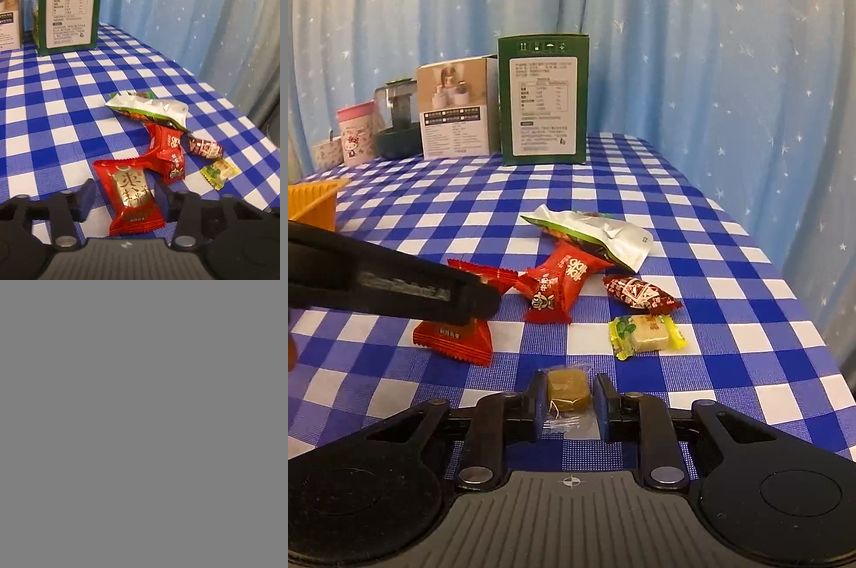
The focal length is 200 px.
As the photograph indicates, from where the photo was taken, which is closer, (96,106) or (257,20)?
(96,106)

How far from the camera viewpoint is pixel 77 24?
1.135 ft

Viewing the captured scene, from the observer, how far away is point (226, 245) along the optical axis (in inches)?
2.22

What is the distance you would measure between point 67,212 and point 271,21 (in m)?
1.078

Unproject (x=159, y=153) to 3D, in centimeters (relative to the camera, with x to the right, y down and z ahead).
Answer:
(1.9, 1.3, 19.5)

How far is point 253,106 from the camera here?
3.597 ft

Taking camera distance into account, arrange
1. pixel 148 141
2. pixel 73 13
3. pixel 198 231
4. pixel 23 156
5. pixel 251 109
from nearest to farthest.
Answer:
1. pixel 198 231
2. pixel 23 156
3. pixel 148 141
4. pixel 73 13
5. pixel 251 109

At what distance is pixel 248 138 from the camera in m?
0.287

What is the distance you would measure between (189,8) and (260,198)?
2.449 ft

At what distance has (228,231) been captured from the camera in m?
0.064

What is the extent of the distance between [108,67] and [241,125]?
0.836ft

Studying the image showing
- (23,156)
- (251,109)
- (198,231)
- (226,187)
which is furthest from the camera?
(251,109)

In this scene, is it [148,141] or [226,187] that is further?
[148,141]

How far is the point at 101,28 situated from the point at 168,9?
301 millimetres

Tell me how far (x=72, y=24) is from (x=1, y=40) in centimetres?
17.7

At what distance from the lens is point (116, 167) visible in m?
0.157

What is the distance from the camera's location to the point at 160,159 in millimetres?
192

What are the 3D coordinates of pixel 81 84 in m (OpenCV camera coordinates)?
(-0.090, -0.086, 0.297)

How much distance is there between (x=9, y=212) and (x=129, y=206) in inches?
3.29

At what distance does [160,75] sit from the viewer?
1.194 feet

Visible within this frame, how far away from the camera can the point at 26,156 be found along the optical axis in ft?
0.620

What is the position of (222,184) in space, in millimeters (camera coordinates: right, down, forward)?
(92, 50, 209)

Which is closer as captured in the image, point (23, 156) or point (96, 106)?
point (23, 156)
